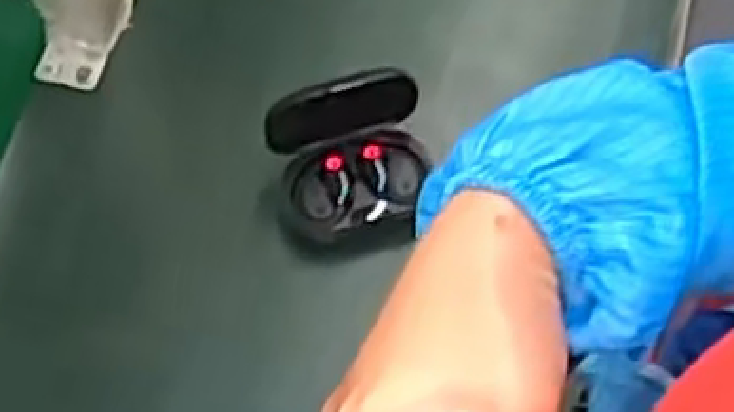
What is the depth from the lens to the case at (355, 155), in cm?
69.4
